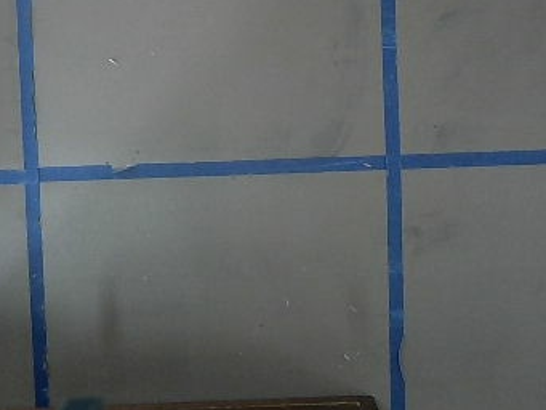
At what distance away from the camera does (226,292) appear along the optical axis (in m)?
0.513

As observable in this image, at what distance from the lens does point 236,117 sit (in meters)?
0.495

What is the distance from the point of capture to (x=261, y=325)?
20.31 inches

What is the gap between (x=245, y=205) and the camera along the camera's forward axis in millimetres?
504

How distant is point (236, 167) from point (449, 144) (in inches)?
5.67

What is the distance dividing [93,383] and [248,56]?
248 millimetres

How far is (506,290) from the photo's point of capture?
510mm

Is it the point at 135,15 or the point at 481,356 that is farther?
the point at 481,356

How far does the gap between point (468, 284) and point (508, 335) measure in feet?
0.147

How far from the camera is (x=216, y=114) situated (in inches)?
19.49

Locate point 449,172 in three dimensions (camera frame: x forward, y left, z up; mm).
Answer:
(498, -119, 22)

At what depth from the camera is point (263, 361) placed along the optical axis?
0.519m

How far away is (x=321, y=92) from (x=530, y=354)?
0.752ft

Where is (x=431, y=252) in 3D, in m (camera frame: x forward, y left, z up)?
(0.507, -0.107, -0.032)

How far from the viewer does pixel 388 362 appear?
1.700 ft

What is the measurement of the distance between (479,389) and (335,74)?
237 millimetres

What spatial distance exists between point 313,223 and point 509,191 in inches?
5.29

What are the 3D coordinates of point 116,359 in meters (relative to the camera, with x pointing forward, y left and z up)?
(0.521, 0.107, -0.105)

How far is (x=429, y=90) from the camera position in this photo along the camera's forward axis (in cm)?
49.0

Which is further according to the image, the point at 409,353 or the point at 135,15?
the point at 409,353
